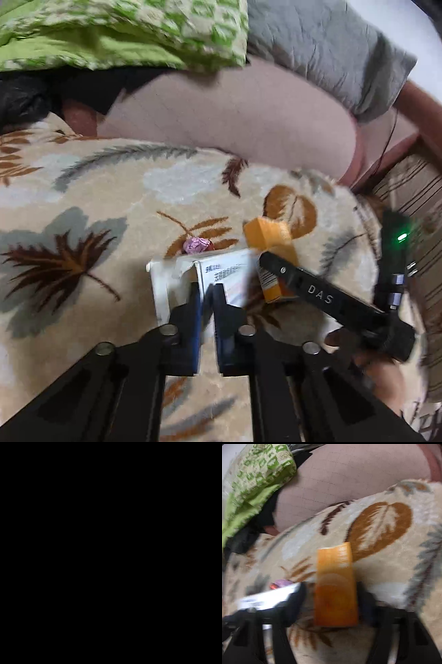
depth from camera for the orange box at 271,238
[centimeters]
23.8 centimeters.
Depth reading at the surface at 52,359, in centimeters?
9.4 centimeters.
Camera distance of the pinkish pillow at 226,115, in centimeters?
34.5 centimeters.
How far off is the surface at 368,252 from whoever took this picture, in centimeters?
36.6 centimeters.
